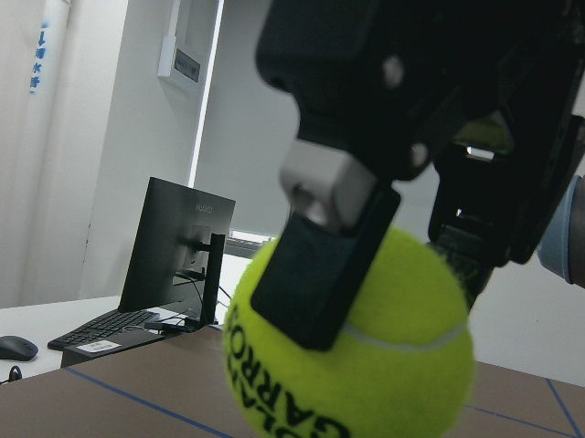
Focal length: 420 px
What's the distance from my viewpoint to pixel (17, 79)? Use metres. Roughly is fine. 2.11 metres from the camera.
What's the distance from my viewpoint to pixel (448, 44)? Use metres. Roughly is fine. Estimated at 0.08 metres.
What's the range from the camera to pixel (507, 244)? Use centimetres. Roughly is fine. I'd estimate 17 centimetres.
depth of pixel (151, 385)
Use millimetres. Maybe 677 millimetres.
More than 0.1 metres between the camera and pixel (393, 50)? No
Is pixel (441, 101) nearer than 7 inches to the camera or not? Yes
